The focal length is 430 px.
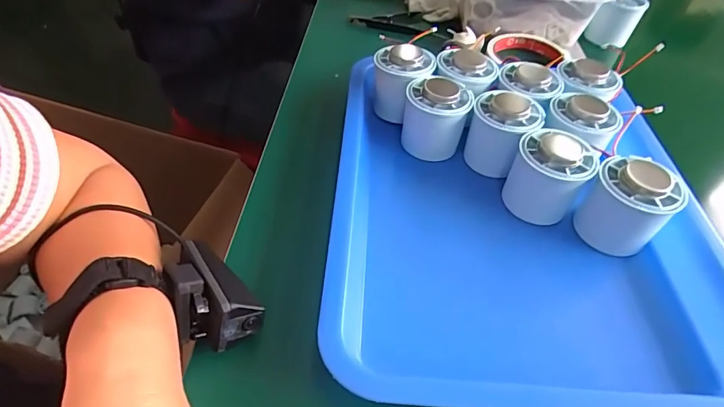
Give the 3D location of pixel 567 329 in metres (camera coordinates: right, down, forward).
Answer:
(0.164, 0.101, 0.341)

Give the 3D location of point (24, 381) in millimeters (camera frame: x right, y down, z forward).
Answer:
(-315, 166, 397)

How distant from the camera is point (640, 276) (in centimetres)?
31.3

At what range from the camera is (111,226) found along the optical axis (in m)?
0.282

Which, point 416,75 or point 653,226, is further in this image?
point 416,75

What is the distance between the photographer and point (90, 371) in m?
0.166

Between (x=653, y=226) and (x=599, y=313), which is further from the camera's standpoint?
(x=599, y=313)

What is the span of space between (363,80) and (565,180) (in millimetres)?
196

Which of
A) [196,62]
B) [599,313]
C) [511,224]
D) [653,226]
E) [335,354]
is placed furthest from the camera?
[196,62]

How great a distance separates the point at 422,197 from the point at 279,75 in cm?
47.1

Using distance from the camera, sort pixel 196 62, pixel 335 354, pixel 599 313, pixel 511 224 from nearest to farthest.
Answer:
pixel 335 354 → pixel 599 313 → pixel 511 224 → pixel 196 62

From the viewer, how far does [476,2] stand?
1.620ft

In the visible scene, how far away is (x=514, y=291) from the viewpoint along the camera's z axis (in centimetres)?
36.6

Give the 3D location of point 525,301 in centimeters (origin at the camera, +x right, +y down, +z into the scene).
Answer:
(13.8, 8.3, 36.0)

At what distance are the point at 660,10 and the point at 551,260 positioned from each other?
1.614 m

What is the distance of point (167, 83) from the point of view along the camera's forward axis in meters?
0.758

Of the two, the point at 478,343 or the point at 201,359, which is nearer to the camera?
the point at 201,359

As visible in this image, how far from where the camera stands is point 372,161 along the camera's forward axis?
409mm

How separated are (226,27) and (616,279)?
0.681 meters

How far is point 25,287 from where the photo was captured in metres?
0.976

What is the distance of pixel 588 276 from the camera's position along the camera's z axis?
0.331 metres

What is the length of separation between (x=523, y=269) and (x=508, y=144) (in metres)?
0.111

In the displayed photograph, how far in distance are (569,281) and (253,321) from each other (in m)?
0.247
